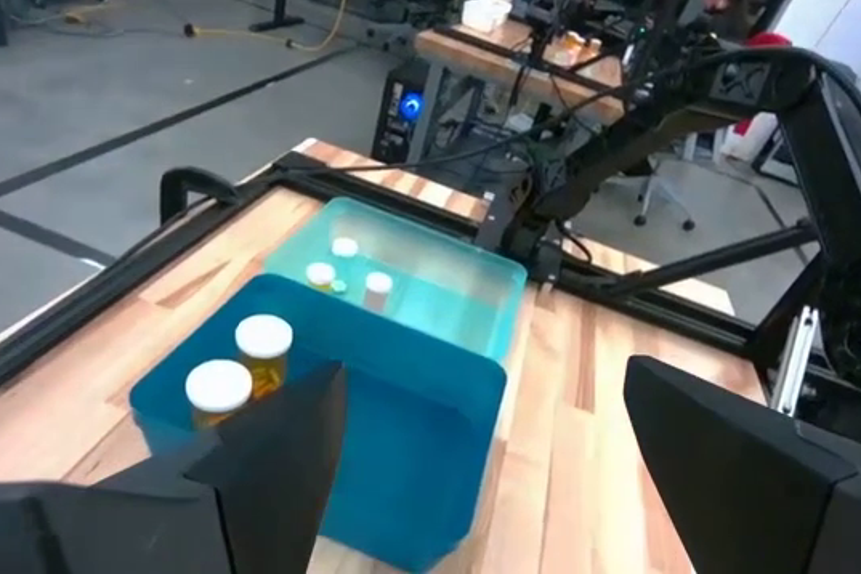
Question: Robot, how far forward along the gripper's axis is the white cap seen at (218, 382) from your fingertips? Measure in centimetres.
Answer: Roughly 24.1 cm ahead of the tips.

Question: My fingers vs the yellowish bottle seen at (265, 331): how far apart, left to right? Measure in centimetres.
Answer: About 15.6 cm left.

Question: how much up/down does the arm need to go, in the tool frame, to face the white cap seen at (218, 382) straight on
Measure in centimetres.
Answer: You need 14.0 cm down.

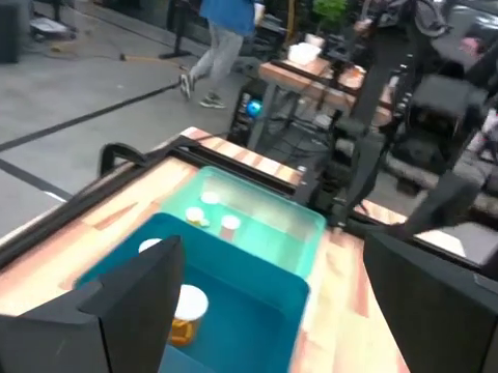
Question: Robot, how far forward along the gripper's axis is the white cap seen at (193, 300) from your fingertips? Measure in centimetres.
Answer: Roughly 23.2 cm ahead of the tips.

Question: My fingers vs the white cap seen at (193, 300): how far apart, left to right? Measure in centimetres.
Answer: About 6.9 cm left.

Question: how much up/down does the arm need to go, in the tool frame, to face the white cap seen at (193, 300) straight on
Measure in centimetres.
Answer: You need 20.4 cm down.

